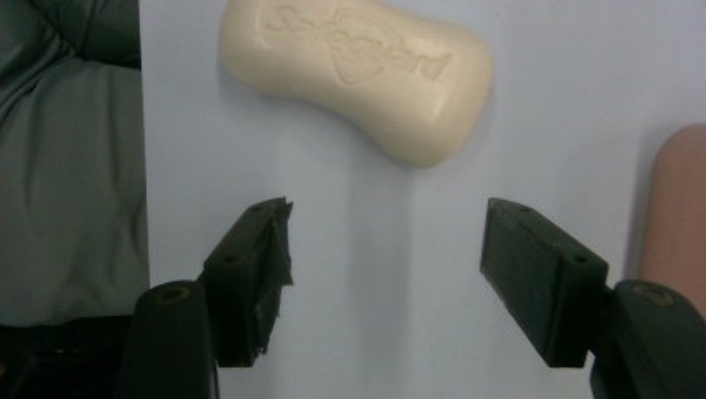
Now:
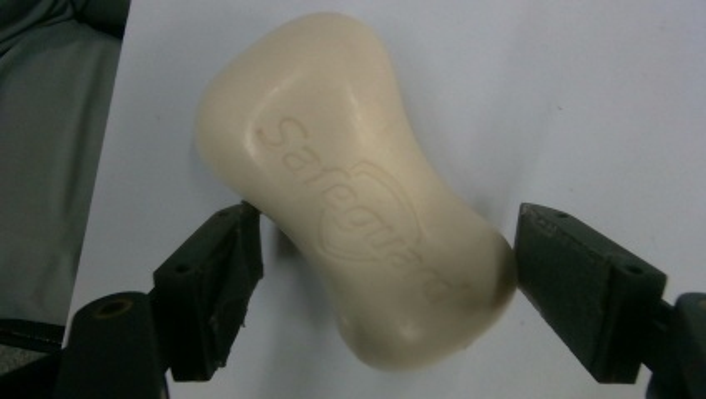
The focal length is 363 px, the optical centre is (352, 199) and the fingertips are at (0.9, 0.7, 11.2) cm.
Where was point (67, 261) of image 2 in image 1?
[127, 234]
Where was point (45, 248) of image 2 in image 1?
[105, 225]
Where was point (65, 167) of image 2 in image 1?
[106, 156]
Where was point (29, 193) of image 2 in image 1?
[82, 183]
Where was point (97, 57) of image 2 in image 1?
[106, 76]
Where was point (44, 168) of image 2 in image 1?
[89, 161]
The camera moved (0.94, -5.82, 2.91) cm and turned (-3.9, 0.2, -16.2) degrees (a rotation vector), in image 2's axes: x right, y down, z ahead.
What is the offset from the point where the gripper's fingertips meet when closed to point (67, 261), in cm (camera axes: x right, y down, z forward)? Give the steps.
Same point in image 1: (127, 234)
Lens distortion: small
Corrected for the turn = (127, 234) rotated by (3.9, -0.2, 16.2) degrees = (128, 145)
Shift in y = 145 - 261 = -116 px
Pixels from centre = 145 - 199 = -54 px
Depth = (focal length × move down - pixels from centre × move ahead) / shift = (363 × (-5.82) - (-54) × 2.91) / (-116) = (-2112.66 - (-157.14)) / (-116) = -1955.52 / (-116) = 16.9 cm
Right of the camera = (x - centre x) × depth / focal length = (67 - 352) × 16.9 / 363 = -13.3 cm
Down from the camera = (y - centre y) × depth / focal length = (261 - 199) × 16.9 / 363 = 2.9 cm
Offset = (right, down, depth) - fingertips = (-13.3, 2.9, 16.9) - (0.9, 0.7, 11.2) = (-14.2, 2.2, 5.7) cm
If I closed now, would that point be between the fingertips? no
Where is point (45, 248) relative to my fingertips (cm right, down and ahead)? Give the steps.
Same point in image 1: (105, 225)
Lens distortion: small
Corrected for the turn = (105, 225) rotated by (3.9, -0.2, 16.2) degrees = (108, 130)
Shift in y = 130 - 248 = -118 px
Pixels from centre = 130 - 199 = -69 px
Depth = (focal length × move down - pixels from centre × move ahead) / shift = (363 × (-5.82) - (-69) × 2.91) / (-118) = (-2112.66 - (-200.79)) / (-118) = -1911.87 / (-118) = 16.2 cm
Right of the camera = (x - centre x) × depth / focal length = (45 - 352) × 16.2 / 363 = -13.7 cm
Down from the camera = (y - centre y) × depth / focal length = (248 - 199) × 16.2 / 363 = 2.2 cm
Offset = (right, down, depth) - fingertips = (-13.7, 2.2, 16.2) - (0.9, 0.7, 11.2) = (-14.6, 1.5, 5.0) cm
If I closed now, would that point be between the fingertips? no
